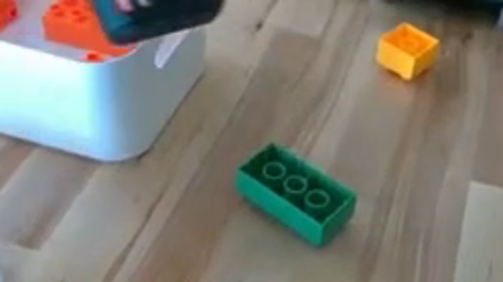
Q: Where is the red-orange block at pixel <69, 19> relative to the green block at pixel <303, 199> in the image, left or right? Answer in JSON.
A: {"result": "left"}
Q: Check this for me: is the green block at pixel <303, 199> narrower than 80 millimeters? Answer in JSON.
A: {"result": true}
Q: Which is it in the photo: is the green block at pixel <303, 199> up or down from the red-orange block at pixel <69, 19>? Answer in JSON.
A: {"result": "down"}
